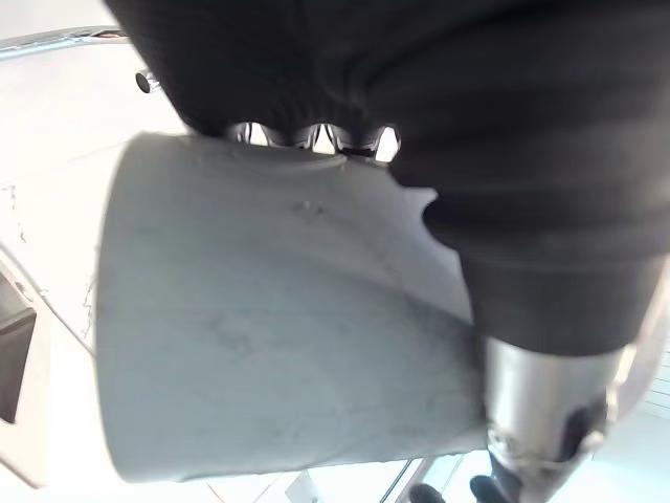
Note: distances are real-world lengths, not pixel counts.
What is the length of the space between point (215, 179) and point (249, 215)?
12 millimetres

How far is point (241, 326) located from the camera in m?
0.075

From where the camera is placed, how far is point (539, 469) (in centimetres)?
7.9

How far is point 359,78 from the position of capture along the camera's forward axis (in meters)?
0.057

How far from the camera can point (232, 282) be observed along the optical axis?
0.074 meters

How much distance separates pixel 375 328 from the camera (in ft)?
0.262

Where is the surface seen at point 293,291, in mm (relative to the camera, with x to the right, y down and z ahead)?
(-12, 8, 76)

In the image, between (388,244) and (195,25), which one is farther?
(388,244)

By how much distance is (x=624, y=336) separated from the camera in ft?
0.202

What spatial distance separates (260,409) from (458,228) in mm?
62

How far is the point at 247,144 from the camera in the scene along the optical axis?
3.28 inches

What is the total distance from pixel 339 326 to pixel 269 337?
0.056 feet

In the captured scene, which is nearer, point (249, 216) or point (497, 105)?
point (497, 105)

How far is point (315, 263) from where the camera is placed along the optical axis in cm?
7.7

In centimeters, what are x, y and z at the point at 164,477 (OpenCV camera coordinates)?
(-4.3, 5.2, 7.5)

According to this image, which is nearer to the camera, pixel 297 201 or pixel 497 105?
pixel 497 105

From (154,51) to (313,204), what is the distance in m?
0.044

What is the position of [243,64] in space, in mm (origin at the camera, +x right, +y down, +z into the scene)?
(-20, -39, 63)

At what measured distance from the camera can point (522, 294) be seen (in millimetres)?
61

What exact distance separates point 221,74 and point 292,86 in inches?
0.59

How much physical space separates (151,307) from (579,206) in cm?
8.6
